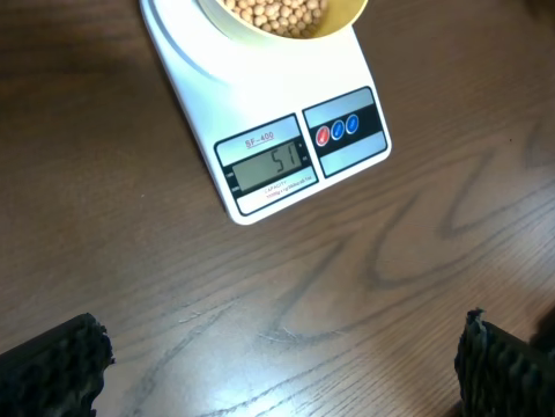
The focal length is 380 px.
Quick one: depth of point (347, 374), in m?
0.308m
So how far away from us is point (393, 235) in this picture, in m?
0.332m
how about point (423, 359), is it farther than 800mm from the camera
no
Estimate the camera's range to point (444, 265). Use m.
0.351m
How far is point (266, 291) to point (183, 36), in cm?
18.6cm
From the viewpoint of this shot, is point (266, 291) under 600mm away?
yes
